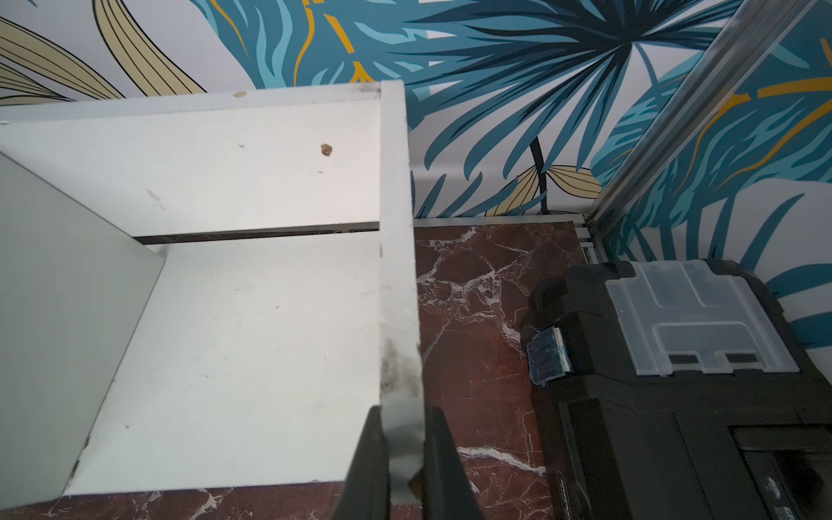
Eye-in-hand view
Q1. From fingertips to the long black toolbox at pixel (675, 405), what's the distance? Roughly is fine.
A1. 0.25 metres

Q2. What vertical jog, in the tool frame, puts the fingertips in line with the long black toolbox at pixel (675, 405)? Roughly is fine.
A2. down 0.11 metres

